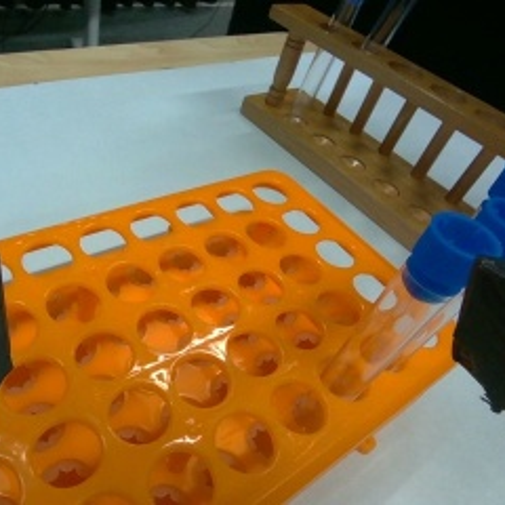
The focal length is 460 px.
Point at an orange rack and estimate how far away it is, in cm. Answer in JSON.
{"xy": [188, 297], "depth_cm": 16.7}
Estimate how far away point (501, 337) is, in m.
0.074
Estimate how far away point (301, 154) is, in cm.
34.0
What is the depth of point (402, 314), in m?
0.124
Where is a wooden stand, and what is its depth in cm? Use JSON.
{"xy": [390, 188], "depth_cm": 31.5}
